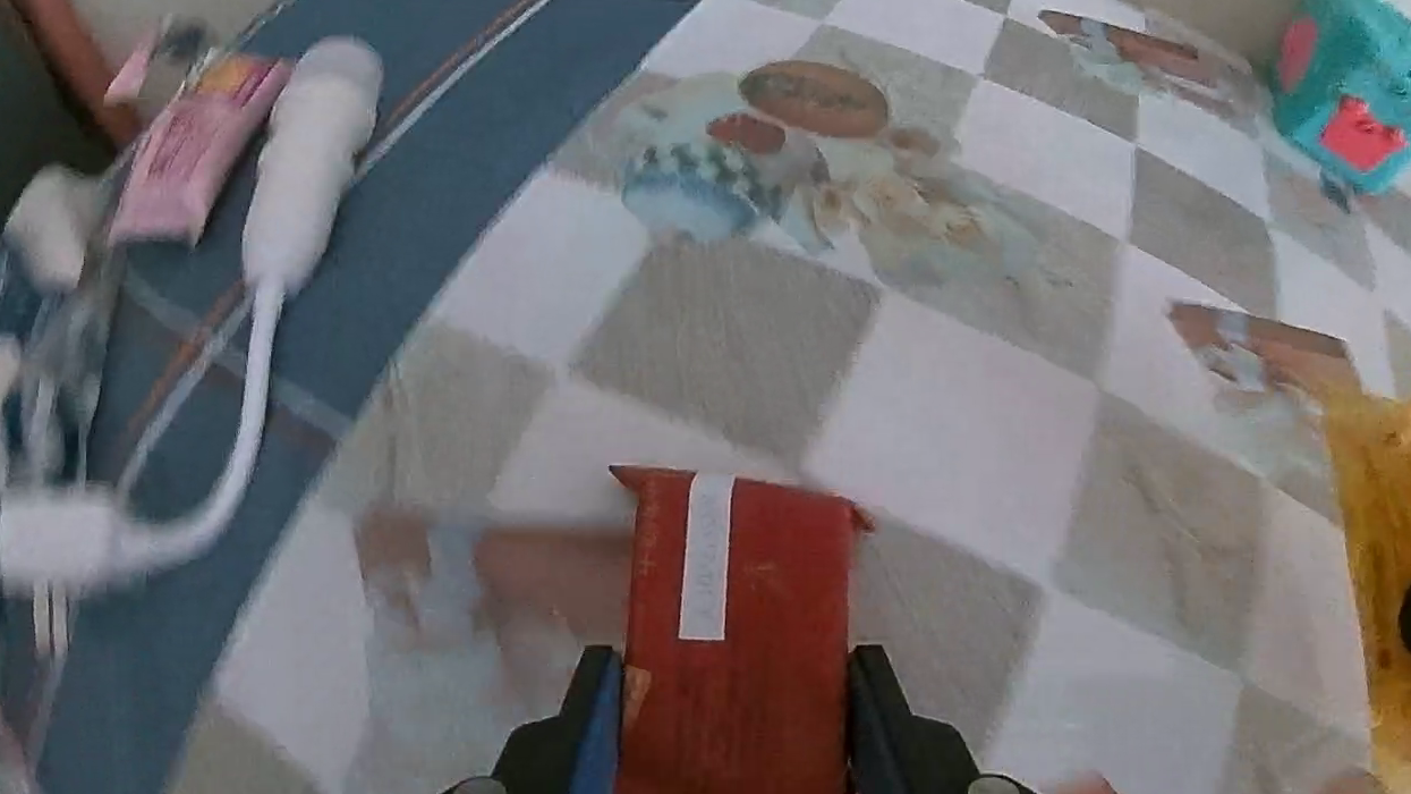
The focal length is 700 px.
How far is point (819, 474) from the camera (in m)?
0.165
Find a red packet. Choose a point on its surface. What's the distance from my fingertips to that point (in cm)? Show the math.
Where the fingertips would meet: pixel (725, 668), depth ≈ 13.1 cm
Red packet: pixel (742, 616), depth ≈ 11.1 cm
Forward = object depth − fingertip depth = 11.1 − 13.1 = -2.0 cm
Right of the fingertips ≈ 0.3 cm
Down from the fingertips ≈ -1.4 cm
Total distance = √(forward² + right² + down²) = √((-2.0)² + 0.3² + (-1.4)²) = 2.5 cm
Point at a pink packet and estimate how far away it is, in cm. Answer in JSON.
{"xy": [181, 162], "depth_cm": 18.4}
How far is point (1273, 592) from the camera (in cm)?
15.1
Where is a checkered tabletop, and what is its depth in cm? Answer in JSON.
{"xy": [958, 434], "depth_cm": 16.8}
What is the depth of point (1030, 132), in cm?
21.0
